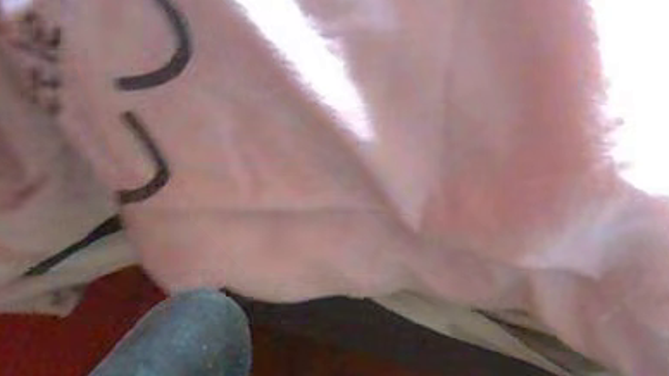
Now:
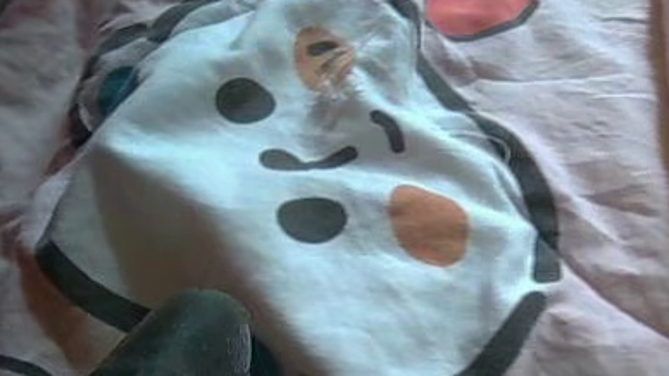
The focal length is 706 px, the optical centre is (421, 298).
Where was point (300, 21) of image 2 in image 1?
out of view
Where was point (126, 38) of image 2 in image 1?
out of view
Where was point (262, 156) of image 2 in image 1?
out of view
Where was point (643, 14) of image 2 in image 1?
out of view
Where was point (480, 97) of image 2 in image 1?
out of view
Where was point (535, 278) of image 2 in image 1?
out of view
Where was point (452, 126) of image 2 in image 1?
out of view
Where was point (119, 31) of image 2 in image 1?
out of view
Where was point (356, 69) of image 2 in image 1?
out of view
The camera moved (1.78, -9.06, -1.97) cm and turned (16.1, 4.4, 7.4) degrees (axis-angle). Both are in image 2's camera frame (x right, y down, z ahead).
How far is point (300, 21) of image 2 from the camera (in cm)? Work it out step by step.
Same point in image 1: out of view, so can't triangulate
Depth ≈ 28.4 cm
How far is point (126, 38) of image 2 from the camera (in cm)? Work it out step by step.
Same point in image 1: out of view, so can't triangulate
Depth ≈ 28.3 cm
